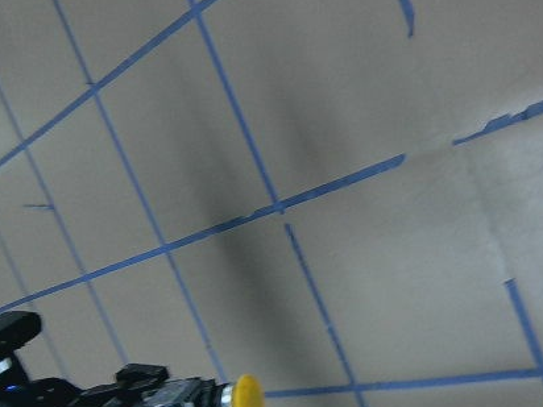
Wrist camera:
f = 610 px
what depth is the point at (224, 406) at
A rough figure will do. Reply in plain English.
The distance from the camera to the point at (224, 406) is 47 cm.
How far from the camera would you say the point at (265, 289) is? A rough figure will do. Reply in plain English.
Seen from the camera, the point at (265, 289) lies at a depth of 78 cm.
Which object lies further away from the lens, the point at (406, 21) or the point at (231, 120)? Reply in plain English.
Of the point at (406, 21) and the point at (231, 120), the more distant from the viewpoint is the point at (231, 120).
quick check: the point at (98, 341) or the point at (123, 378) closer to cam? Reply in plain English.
For the point at (98, 341) versus the point at (123, 378), closer to the camera is the point at (123, 378).
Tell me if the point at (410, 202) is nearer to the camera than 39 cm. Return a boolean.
False
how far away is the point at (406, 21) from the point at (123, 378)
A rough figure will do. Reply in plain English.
Going straight from the point at (123, 378) to the point at (406, 21) covers 40 cm.
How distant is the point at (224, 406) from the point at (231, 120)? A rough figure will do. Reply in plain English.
Taking depth into account, the point at (231, 120) and the point at (224, 406) are 36 cm apart.
